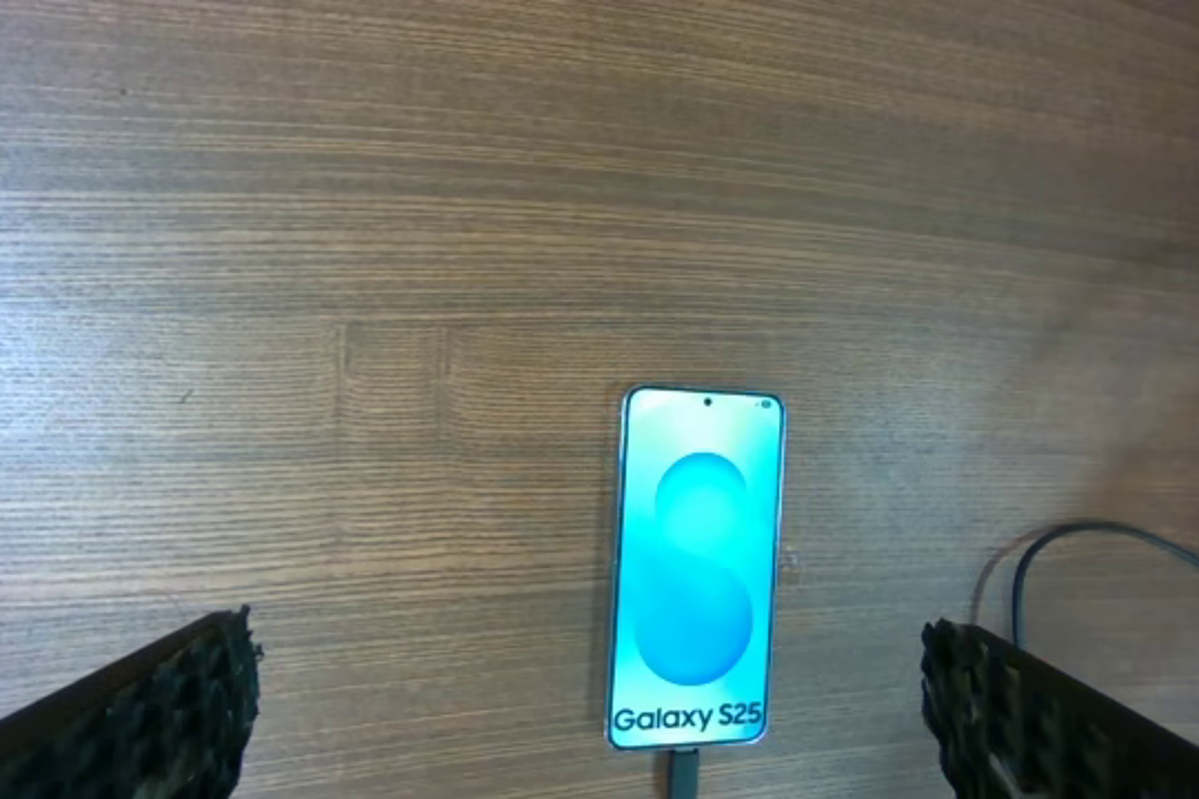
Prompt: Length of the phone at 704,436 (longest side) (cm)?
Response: 14.4 cm

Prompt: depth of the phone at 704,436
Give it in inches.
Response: 11.6 in

